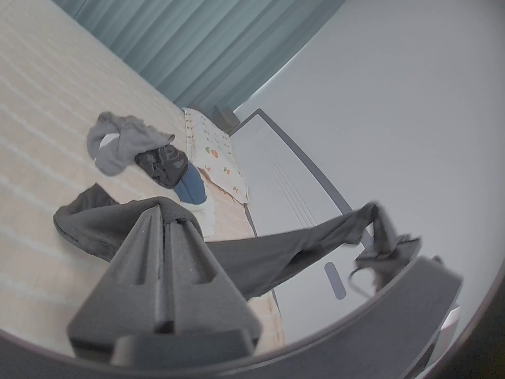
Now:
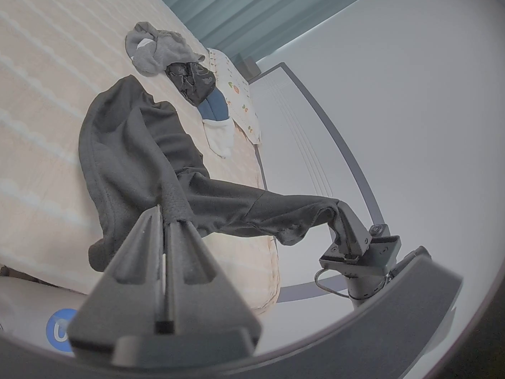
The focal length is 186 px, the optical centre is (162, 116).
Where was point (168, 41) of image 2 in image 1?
[130, 135]
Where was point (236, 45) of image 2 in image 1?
[211, 98]
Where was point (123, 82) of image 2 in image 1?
[83, 200]
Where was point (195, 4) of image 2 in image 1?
[166, 65]
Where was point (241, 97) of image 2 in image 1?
[221, 159]
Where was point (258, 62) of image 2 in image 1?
[235, 111]
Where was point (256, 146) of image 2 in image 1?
[245, 205]
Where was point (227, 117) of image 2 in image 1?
[204, 198]
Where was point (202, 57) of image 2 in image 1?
[171, 136]
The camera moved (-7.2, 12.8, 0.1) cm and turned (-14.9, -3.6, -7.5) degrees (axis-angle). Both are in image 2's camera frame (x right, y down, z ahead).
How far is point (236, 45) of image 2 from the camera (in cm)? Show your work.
Match in image 1: (211, 98)
Lens distortion: too large to triangulate
Depth by eye ≈ 164.6 cm
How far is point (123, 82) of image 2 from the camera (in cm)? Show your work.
Match in image 1: (83, 200)
Lens distortion: too large to triangulate
Depth by eye ≈ 38.5 cm
